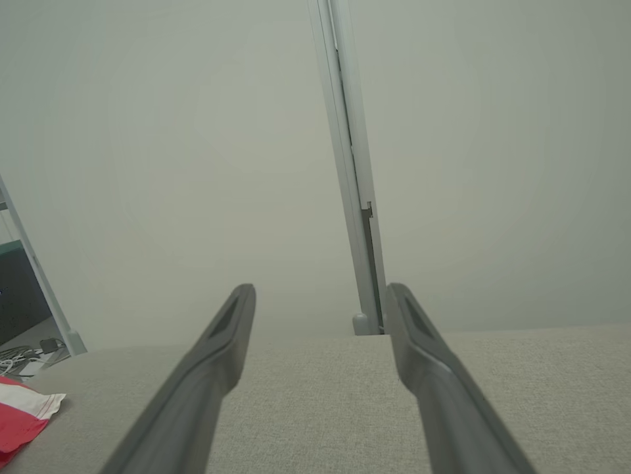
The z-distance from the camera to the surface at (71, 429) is 34.5 cm.
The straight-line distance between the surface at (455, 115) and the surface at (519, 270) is 32.8 cm.
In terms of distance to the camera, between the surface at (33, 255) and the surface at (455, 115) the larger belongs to the surface at (33, 255).
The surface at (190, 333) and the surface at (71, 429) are 56.0 cm apart.
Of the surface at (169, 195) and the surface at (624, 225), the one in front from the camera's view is the surface at (624, 225).
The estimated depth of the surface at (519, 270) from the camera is 64.0 cm.
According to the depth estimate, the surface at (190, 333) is 89.7 cm from the camera.
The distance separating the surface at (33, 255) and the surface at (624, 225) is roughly 146.6 cm.
